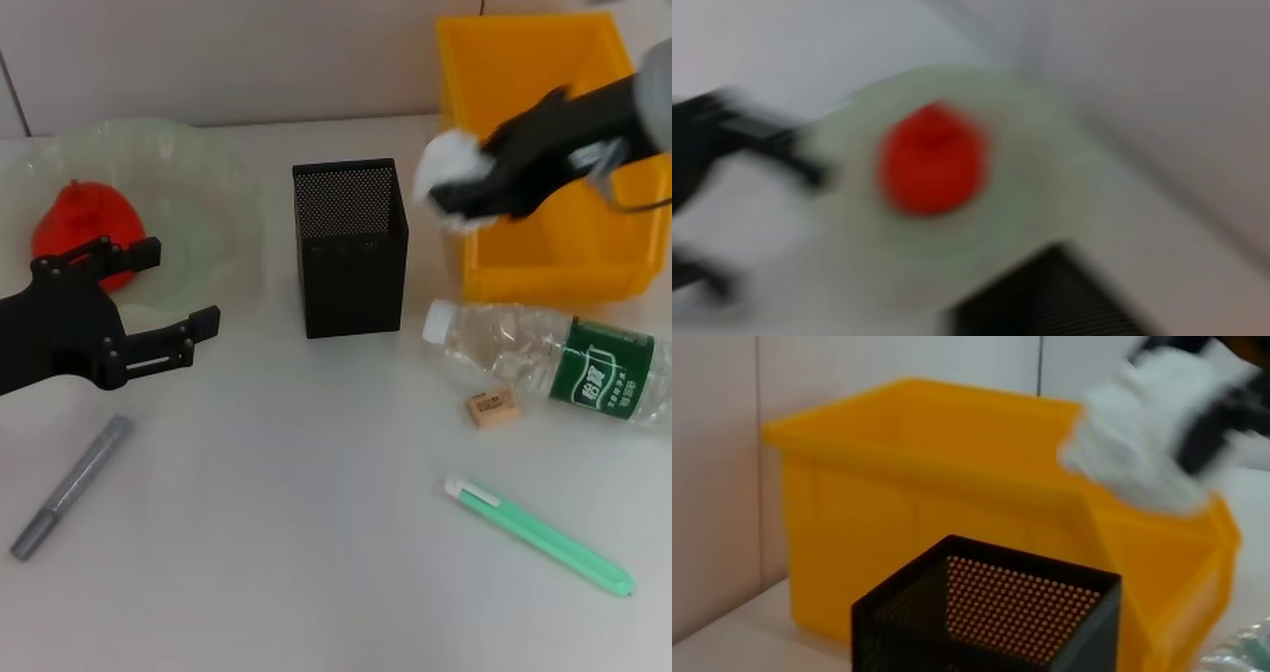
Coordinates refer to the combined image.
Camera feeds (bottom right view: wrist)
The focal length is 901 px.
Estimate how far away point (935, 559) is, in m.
0.348
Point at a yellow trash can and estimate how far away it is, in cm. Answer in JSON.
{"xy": [929, 499], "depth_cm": 42.4}
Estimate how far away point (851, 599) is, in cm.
47.4
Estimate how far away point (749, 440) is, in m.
0.531
